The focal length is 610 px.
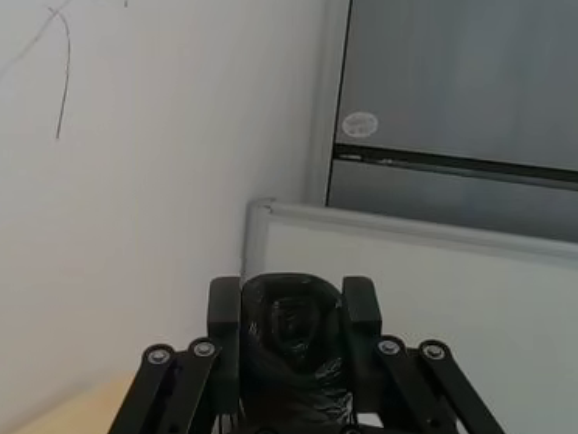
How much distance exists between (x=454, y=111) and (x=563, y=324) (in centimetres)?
49.1

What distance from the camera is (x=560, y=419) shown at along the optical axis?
34.26 inches

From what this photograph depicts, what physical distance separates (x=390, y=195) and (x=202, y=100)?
59.0cm

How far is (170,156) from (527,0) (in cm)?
78.5

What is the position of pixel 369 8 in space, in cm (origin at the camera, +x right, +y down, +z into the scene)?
(15.5, -40.4, 120.0)

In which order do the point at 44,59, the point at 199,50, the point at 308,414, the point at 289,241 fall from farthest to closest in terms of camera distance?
the point at 289,241, the point at 199,50, the point at 44,59, the point at 308,414

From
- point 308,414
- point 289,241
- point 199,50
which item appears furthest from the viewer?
point 289,241

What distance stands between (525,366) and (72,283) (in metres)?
0.64

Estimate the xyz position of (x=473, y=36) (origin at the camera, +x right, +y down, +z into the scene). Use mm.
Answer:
(347, -339, 1164)

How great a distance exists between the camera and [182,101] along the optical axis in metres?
0.71

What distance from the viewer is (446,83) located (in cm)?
118.6

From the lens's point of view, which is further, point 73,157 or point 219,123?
point 219,123

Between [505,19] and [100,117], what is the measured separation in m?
0.86

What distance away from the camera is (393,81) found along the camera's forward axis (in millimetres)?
1208

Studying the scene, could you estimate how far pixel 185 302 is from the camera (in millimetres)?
829

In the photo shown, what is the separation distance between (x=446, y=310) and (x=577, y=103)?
0.51 meters

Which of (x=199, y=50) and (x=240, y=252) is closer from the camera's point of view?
(x=199, y=50)

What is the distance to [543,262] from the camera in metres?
0.86

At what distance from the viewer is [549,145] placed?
116.1 cm

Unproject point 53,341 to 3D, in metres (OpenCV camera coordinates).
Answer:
(-0.224, 0.118, 0.575)

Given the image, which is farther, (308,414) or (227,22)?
(227,22)

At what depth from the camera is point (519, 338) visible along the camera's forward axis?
87.8cm

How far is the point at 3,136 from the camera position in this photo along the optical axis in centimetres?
46.9
